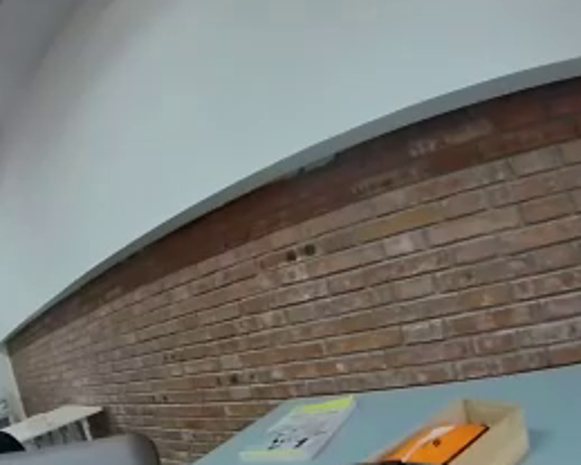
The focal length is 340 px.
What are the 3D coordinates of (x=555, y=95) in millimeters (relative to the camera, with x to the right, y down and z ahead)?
(585, -359, 632)

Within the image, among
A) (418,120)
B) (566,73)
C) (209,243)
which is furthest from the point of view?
(209,243)

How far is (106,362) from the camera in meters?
1.816

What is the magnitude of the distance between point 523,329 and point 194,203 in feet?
3.295

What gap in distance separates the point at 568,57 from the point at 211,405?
1555 mm

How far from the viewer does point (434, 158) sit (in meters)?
0.805

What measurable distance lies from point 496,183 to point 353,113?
377 millimetres

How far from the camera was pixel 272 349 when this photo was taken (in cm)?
109.2

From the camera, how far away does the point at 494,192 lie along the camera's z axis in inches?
27.92

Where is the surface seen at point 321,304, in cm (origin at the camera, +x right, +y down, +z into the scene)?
(8.6, 20.6, 98.2)

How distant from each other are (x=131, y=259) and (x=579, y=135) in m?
1.726

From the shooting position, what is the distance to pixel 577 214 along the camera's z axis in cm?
58.8

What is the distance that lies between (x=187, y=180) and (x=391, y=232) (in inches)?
26.08

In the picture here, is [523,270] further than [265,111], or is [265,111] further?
[265,111]

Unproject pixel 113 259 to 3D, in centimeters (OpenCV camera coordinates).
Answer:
(-76.8, 9.4, 150.2)

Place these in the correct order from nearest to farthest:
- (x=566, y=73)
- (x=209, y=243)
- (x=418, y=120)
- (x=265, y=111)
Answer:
(x=566, y=73)
(x=418, y=120)
(x=265, y=111)
(x=209, y=243)

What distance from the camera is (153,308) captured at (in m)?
1.493

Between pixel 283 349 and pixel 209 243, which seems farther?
pixel 209 243

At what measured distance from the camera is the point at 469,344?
718mm

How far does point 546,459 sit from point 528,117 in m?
0.736

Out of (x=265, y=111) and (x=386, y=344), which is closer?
(x=386, y=344)

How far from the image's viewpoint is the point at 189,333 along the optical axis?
53.02 inches

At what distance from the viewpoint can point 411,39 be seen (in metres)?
0.719
